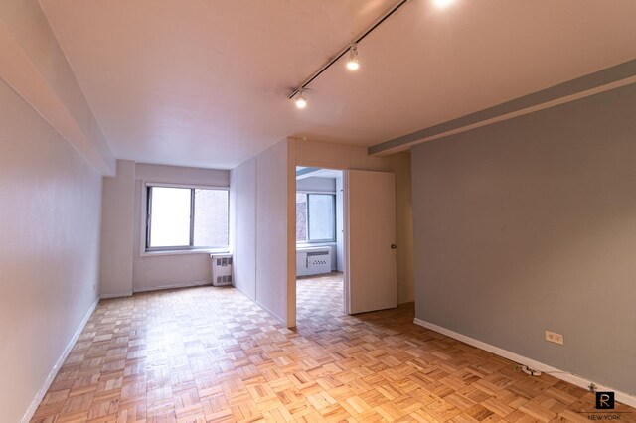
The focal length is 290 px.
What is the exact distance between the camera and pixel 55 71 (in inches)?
67.9

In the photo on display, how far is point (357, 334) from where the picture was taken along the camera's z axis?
3.48 m

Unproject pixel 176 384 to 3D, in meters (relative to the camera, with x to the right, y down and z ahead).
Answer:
(-1.18, 1.45, 2.41)

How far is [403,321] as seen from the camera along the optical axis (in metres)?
3.91

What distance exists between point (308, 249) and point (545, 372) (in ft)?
17.1

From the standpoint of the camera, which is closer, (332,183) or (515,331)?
(515,331)

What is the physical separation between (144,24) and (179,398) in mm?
2557

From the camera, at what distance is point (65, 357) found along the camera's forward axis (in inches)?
112

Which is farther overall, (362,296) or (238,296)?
(238,296)

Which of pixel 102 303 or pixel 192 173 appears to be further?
pixel 192 173

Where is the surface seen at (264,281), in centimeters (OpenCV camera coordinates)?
(-81, 107, 441)

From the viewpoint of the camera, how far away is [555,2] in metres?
1.45

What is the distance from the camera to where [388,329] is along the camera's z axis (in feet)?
11.9

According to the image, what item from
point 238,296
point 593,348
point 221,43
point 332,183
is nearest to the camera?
point 221,43

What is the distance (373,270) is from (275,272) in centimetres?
145

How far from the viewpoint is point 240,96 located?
8.30 feet

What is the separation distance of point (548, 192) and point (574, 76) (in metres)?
0.94

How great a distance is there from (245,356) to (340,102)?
8.73 feet

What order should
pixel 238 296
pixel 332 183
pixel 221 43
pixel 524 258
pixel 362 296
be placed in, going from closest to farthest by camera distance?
pixel 221 43
pixel 524 258
pixel 362 296
pixel 238 296
pixel 332 183

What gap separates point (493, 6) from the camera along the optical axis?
147 cm

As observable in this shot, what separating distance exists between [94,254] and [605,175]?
20.5ft

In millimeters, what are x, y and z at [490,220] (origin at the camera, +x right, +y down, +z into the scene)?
(1807, 99, 3018)

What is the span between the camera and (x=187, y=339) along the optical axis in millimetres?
3336
